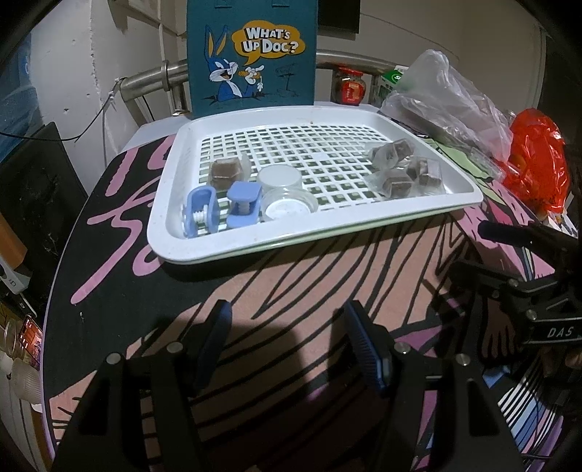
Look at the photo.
Prompt: Pick the nearer of the slotted tray at (462, 198) and the point at (428, 323).
Response: point at (428, 323)

Prompt: Range to the point at (367, 340) (cm)? Digits only.
Response: 8.2

Prompt: Which one's nearer, the cartoon-printed table cover at (291, 276) or the point at (245, 396)?
Response: point at (245, 396)

